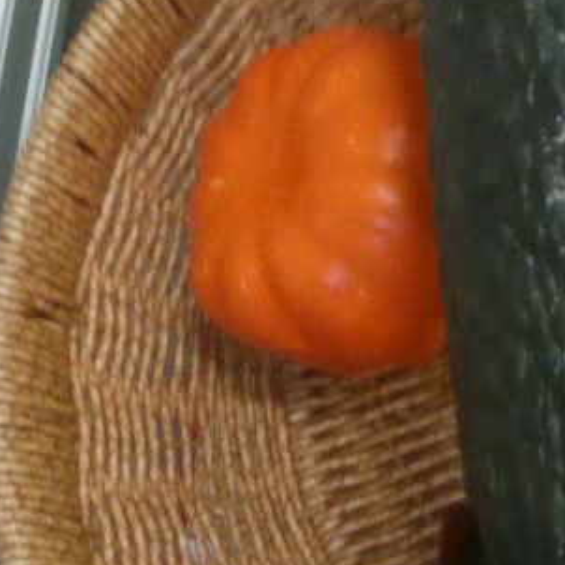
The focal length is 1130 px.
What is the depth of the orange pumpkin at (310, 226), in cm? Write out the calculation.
Actual span ~ 7.7 cm
Edge pixels: (295, 44), (323, 372)
Span in the image = sqrt((323 - 295)**2 + (372 - 44)**2) = 329 px
Depth = focal length * actual span / span in the image = 1130 * 7.7 / 329 = 26.4 cm
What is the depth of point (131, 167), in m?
0.294
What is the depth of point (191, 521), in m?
0.292
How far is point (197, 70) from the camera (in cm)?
29.3
